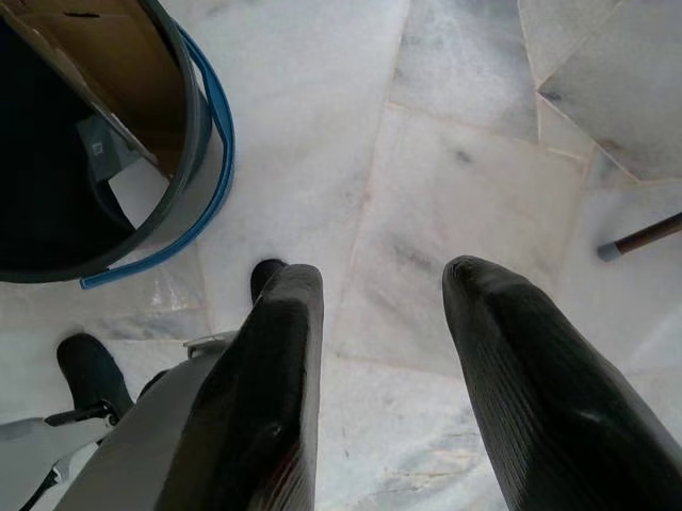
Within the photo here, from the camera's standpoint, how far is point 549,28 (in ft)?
2.125

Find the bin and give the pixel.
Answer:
[193,181]

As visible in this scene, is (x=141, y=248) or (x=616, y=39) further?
(x=616, y=39)

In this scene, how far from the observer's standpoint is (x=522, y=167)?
65.8 cm

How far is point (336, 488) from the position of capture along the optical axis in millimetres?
666

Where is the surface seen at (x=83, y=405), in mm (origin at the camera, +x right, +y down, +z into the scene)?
(-364, 221, 607)

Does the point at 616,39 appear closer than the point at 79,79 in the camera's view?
No

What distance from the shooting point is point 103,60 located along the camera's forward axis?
1.347 ft

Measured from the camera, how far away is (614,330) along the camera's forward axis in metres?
0.691

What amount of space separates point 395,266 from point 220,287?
26.8cm

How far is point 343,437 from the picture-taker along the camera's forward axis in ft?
2.171

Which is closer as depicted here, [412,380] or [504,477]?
[504,477]

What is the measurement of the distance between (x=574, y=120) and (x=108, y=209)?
2.315ft

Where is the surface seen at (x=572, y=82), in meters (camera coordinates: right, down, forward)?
(0.355, -0.255, 0.654)

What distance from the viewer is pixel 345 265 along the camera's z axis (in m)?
0.654

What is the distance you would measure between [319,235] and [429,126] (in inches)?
9.24

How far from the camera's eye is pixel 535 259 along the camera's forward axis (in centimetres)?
67.0

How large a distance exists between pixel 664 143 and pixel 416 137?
39.1 centimetres
